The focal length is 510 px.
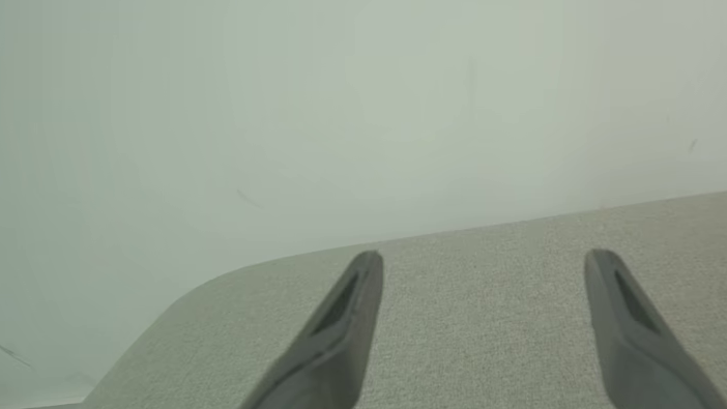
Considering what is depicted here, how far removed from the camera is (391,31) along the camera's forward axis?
0.61m

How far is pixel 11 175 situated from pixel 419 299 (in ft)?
2.10

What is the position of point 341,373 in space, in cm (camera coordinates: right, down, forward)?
(-0.4, 2.8, 8.5)

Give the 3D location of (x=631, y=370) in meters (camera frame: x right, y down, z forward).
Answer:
(0.044, 0.027, 0.074)

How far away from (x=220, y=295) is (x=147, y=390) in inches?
5.30

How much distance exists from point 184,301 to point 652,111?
57.5 centimetres

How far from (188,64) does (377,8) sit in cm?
23.6

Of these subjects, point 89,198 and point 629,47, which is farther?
point 89,198

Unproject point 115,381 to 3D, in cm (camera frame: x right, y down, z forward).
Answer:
(-19.7, 14.5, 44.3)

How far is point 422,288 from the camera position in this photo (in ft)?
1.32

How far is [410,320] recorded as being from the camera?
14.40 inches

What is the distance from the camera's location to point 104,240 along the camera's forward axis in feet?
2.58

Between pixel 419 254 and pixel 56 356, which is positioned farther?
pixel 56 356

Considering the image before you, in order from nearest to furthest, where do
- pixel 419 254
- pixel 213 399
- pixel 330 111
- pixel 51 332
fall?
pixel 213 399 < pixel 419 254 < pixel 330 111 < pixel 51 332

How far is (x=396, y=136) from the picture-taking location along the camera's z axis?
64.9 cm

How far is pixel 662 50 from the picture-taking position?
549mm

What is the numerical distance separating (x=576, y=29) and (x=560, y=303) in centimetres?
37.5

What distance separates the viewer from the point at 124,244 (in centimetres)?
78.3

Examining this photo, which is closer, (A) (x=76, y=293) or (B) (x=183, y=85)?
(B) (x=183, y=85)

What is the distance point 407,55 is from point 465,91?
0.261ft

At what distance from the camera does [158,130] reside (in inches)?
27.83

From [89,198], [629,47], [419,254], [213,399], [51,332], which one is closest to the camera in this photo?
[213,399]

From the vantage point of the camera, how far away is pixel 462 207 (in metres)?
0.67
